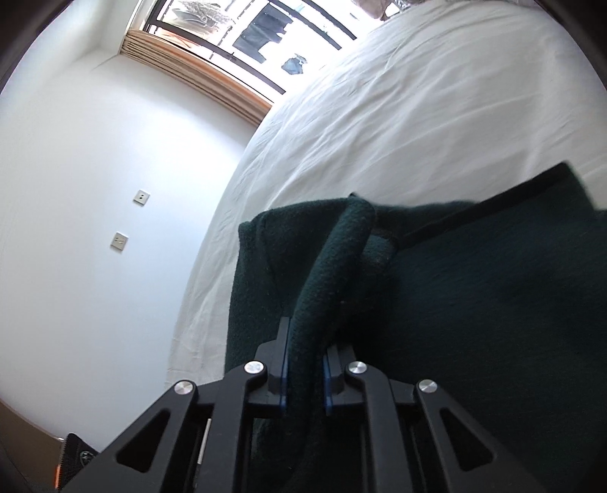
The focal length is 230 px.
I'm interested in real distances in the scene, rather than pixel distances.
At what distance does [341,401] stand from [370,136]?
1.083 ft

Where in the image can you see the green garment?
(493,303)

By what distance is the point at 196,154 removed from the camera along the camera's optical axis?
5.467 ft

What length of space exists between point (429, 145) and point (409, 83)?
194 mm

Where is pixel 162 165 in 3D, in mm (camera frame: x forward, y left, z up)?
(1439, 1084, 754)

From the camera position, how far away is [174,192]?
1.48 meters

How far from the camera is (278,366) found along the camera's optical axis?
0.287 ft

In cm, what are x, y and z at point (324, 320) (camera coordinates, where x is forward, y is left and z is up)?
(10.2, -0.9, -2.5)

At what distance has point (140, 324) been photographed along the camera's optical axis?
1.16 meters

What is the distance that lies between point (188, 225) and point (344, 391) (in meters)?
1.70

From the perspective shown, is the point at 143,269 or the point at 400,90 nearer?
the point at 400,90

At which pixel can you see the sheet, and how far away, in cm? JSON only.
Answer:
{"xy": [379, 113], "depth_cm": 30.0}

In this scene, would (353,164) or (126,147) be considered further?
(126,147)

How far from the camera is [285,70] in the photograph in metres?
1.92

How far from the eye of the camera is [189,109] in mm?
1671

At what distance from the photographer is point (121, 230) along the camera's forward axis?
46.53 inches

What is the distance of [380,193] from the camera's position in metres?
0.22

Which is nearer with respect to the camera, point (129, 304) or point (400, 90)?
point (400, 90)

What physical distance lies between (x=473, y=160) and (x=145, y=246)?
163.8 cm
